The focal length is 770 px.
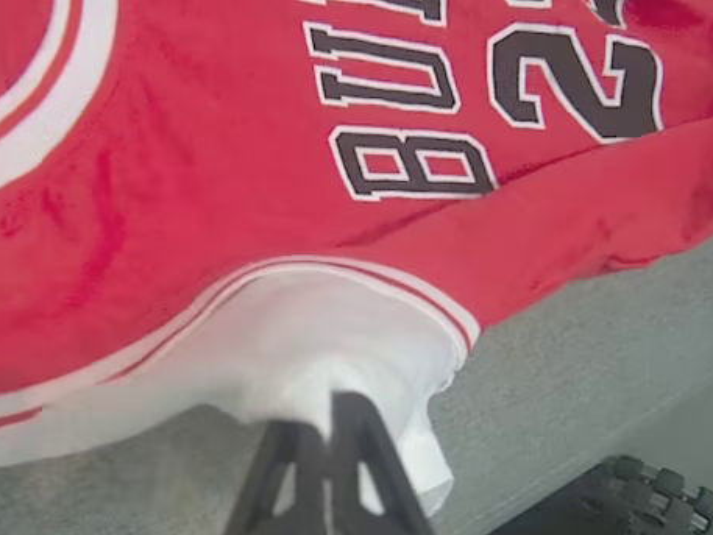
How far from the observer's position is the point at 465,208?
0.291 metres

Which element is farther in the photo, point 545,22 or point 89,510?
point 545,22

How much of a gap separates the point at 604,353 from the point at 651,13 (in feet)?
0.535

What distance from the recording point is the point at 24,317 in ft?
0.650

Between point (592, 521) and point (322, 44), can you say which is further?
point (592, 521)

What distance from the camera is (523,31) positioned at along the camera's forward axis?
1.105ft

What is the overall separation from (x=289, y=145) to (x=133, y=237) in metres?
0.073

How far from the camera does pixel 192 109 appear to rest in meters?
0.249

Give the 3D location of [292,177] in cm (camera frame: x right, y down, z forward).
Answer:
(-2.2, -3.0, 26.5)

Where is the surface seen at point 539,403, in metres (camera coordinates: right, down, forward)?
(0.080, 0.060, 0.334)

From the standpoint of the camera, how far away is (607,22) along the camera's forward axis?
14.39 inches

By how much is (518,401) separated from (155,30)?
0.202m

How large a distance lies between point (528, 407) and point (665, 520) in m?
0.380

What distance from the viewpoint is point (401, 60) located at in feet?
0.986

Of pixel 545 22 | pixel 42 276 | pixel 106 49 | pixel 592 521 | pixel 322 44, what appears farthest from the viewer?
pixel 592 521

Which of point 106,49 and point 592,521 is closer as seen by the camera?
point 106,49

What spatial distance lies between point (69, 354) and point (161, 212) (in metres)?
0.048

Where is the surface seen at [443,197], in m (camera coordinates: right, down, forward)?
(0.033, -0.026, 0.299)

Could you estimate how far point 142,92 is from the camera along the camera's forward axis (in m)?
0.240

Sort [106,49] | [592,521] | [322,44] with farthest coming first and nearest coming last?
1. [592,521]
2. [322,44]
3. [106,49]

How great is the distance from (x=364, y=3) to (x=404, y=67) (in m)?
0.027

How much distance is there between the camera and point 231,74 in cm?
26.0

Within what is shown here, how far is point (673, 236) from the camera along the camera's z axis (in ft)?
1.124
